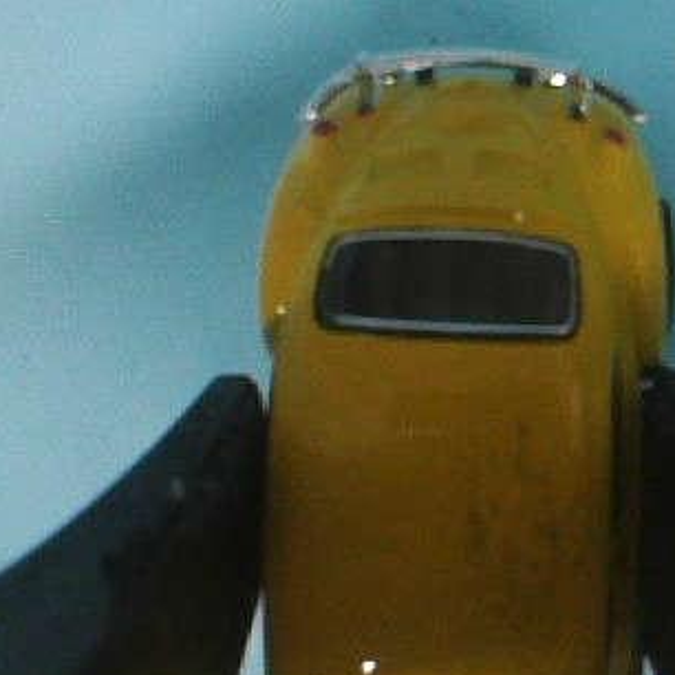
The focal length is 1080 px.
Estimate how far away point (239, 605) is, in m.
0.101
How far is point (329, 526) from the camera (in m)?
0.099
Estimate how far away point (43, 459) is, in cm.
19.0
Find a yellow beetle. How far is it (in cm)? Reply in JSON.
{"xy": [466, 287], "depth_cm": 10.9}
